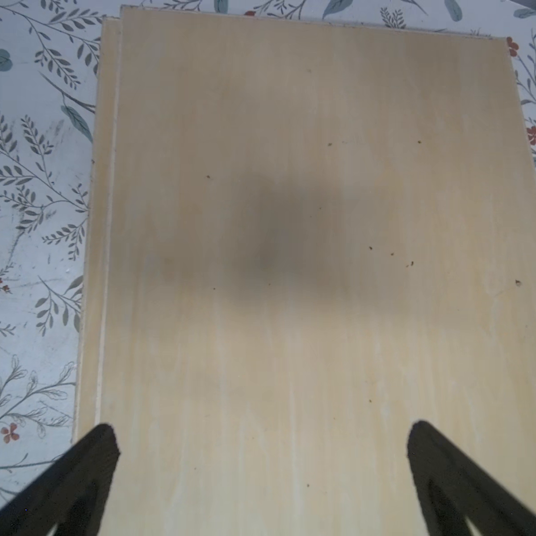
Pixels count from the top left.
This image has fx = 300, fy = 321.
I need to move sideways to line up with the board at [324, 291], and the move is 4 centimetres to the right.
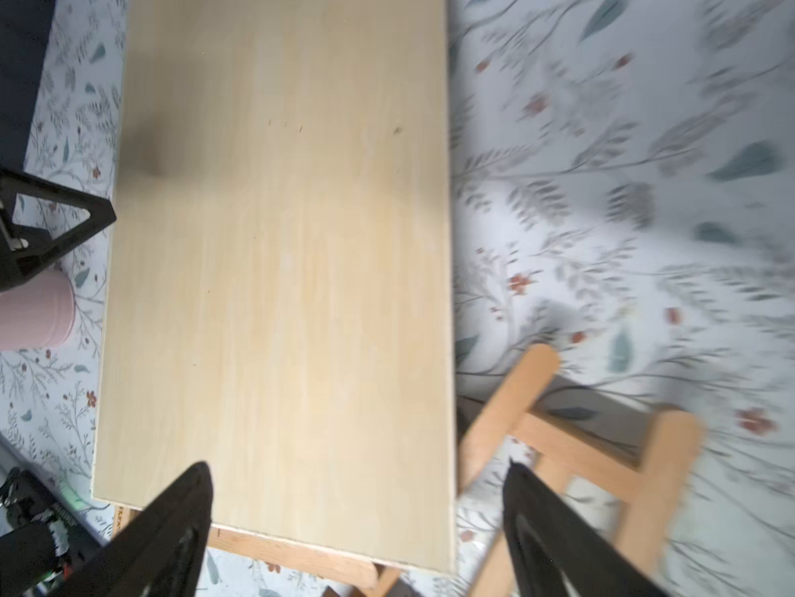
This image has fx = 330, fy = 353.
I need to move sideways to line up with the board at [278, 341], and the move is 6 centimetres to the left.
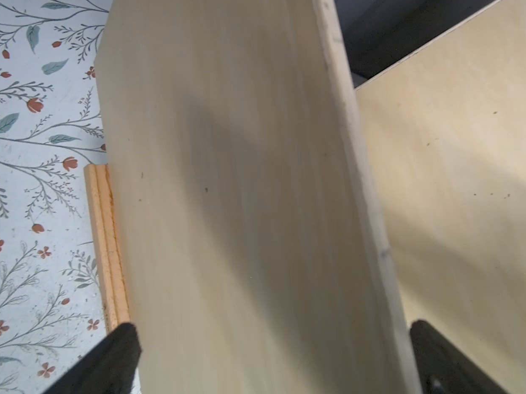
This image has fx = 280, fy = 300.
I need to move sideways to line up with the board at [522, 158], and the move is 25 centimetres to the right.
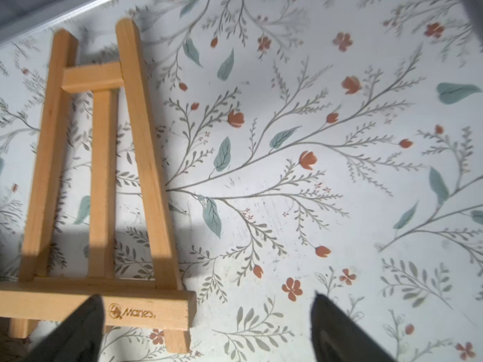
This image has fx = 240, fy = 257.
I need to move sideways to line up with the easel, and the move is 5 centimetres to the left.
